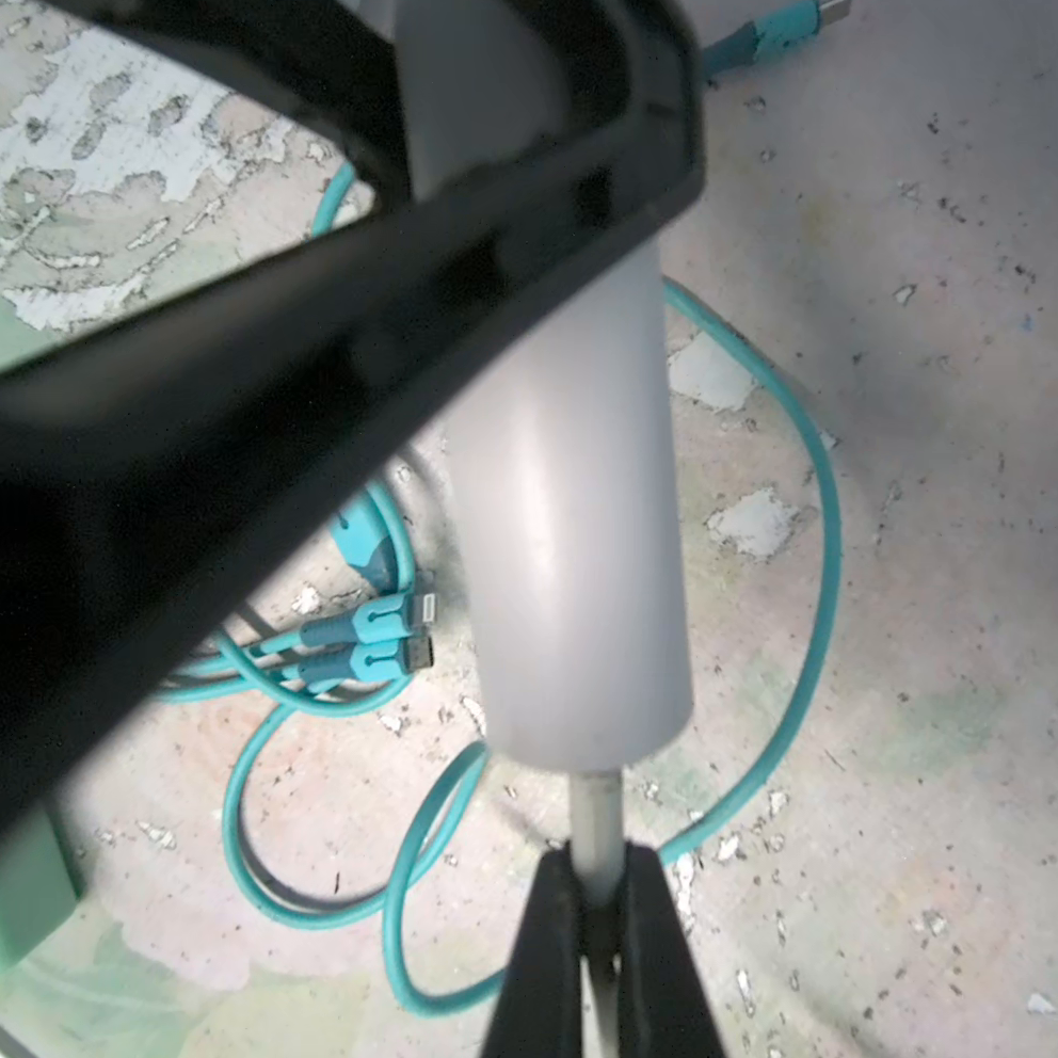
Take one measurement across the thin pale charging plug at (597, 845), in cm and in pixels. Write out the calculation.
Actual size ≈ 1.5 cm
Edges: (594, 773), (600, 906)
Size in the image = √((600 − 594)² + (906 − 773)²) = 133 px
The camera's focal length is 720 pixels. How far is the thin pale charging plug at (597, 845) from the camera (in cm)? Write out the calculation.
Depth = focal length × actual size / size in the image = 720 × 1.5 / 133 = 8.1 cm
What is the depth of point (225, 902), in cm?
18.9
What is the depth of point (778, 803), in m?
0.175
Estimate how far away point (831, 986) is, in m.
0.176
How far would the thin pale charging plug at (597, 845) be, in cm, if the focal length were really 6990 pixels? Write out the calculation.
Depth = focal length × actual size / size in the image = 6990 × 1.5 / 133 = 78.8 cm
